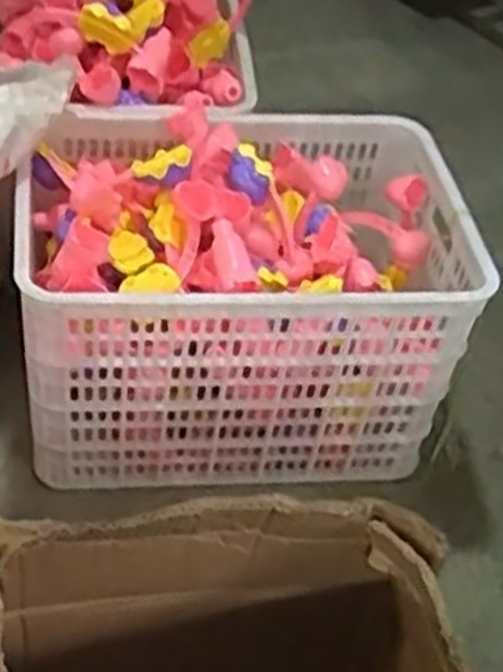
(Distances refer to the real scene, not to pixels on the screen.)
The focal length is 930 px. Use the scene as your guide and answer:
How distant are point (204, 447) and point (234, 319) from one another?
0.26 m

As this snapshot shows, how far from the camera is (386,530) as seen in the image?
2.435 feet

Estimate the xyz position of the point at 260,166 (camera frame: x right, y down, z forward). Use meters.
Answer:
(0.012, -0.236, 1.323)

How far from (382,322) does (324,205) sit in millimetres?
255

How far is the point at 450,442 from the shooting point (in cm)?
160.2

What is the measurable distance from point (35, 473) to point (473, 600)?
0.68 metres

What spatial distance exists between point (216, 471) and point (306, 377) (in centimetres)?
22.5

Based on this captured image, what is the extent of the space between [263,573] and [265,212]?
0.63 metres

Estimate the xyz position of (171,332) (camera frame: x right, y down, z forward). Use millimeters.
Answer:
(-102, -4, 1188)

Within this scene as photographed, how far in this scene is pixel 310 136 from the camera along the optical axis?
1.50 meters

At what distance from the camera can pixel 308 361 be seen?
4.138ft

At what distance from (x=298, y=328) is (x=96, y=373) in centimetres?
27.4

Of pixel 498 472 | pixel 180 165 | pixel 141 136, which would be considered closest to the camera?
pixel 180 165

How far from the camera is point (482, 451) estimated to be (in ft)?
5.21

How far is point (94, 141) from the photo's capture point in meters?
1.41

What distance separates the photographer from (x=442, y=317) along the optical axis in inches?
48.85

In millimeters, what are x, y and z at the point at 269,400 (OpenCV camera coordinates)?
(26, 92, 1312)

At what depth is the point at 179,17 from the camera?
4.842 feet

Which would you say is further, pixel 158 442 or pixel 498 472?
pixel 498 472

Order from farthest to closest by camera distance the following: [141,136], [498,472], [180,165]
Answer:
[498,472], [141,136], [180,165]

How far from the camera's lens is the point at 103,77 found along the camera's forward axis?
1423 mm

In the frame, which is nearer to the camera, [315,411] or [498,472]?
[315,411]
